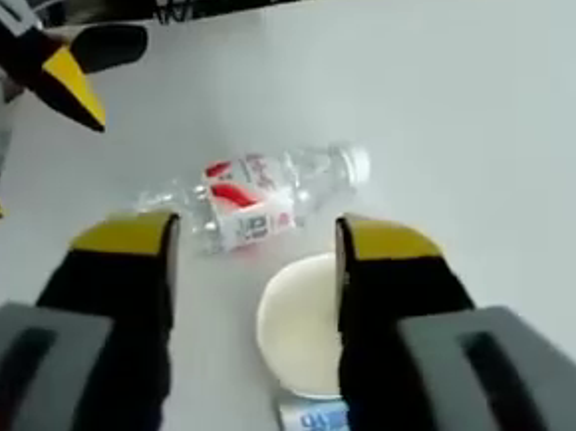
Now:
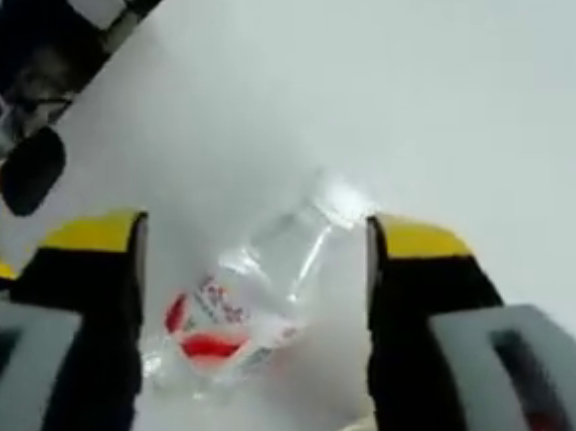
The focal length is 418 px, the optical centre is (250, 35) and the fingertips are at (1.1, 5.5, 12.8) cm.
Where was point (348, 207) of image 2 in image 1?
[361, 169]
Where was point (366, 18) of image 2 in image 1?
[408, 94]
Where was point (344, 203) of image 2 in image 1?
[360, 164]
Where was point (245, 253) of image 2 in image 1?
[287, 157]
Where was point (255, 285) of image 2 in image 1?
[289, 173]
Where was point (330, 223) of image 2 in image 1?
[346, 172]
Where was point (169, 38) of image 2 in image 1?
[270, 31]
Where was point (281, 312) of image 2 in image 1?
[293, 199]
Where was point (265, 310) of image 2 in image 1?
[287, 190]
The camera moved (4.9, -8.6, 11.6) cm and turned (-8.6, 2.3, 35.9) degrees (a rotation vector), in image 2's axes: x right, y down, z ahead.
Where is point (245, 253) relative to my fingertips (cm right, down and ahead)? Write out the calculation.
Match in image 1: (287, 157)
Lens distortion: too large to triangulate
Depth ~ 17.8 cm
Right of the camera ~ -0.2 cm
Down from the camera ~ 10.3 cm
From the fingertips = (right, down, depth) - fingertips = (-0.2, 10.3, 17.8) - (1.1, 5.5, 12.8) = (-1.3, 4.8, 5.0) cm
Would the fingertips close on that exact spot? no
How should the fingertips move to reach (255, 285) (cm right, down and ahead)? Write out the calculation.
Match in image 1: (289, 173)
Lens distortion: too large to triangulate
Depth ~ 16.1 cm
Right of the camera ~ 0.2 cm
Down from the camera ~ 11.1 cm
From the fingertips = (right, down, depth) - fingertips = (0.2, 11.1, 16.1) - (1.1, 5.5, 12.8) = (-0.9, 5.6, 3.3) cm
Would the fingertips close on that exact spot? no
